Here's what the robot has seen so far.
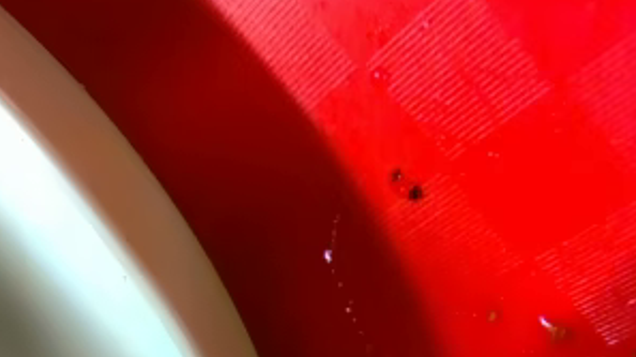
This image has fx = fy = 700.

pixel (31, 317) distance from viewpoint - 9.3 centimetres
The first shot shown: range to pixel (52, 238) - 8.4 centimetres
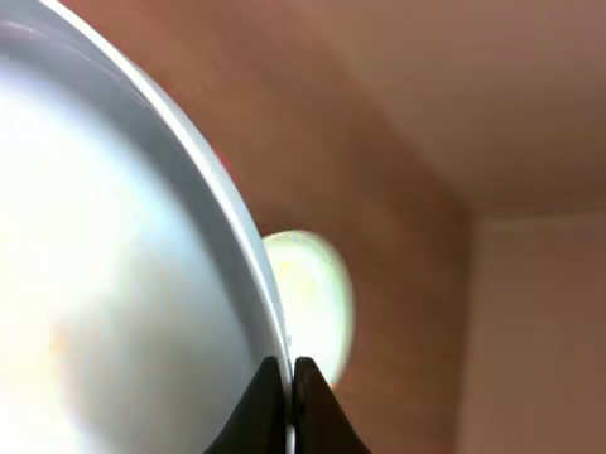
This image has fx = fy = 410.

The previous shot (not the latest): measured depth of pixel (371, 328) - 7.8 centimetres
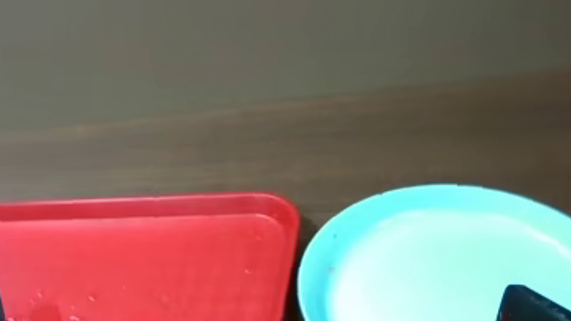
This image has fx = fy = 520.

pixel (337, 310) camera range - 32.8 centimetres
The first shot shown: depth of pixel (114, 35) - 7.4 centimetres
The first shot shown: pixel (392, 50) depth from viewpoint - 6.5 centimetres
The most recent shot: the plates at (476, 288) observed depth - 33.0 centimetres
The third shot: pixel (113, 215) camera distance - 46.8 centimetres
